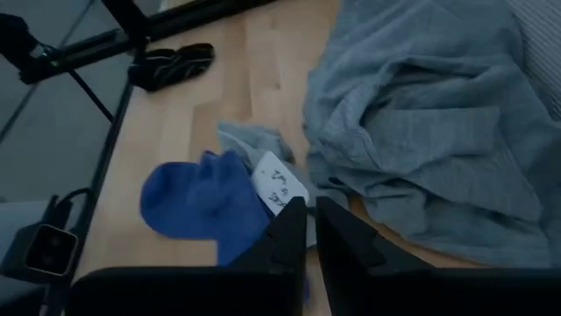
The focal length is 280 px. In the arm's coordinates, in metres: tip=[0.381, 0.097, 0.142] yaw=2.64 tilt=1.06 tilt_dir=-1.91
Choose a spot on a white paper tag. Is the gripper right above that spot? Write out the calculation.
White paper tag: pixel (277, 185)
Going straight down, the gripper lands at: (345, 297)
Error right in the image ≈ -0.036 m
Error up in the image ≈ 0.066 m
Image right, in the arm's axes = (cos(yaw), sin(yaw)) = (cos(2.64), sin(2.64)) = (-0.877, 0.481)
Image up, in the arm's axes = (-sin(yaw), cos(yaw)) = (-0.481, -0.877)
Move = error right × image right + error up × image up = -0.036 × (-0.877, 0.481) + 0.066 × (-0.481, -0.877) = (0.000, -0.075) m
New position = tip + move = (0.381, 0.097) + (0.000, -0.075) = (0.381, 0.022) m
Distance to move = √(0.000² + (-0.075)²) = 0.075 m
Lined up (within 0.02 m)? 0.075 ≥ 0.02, so no
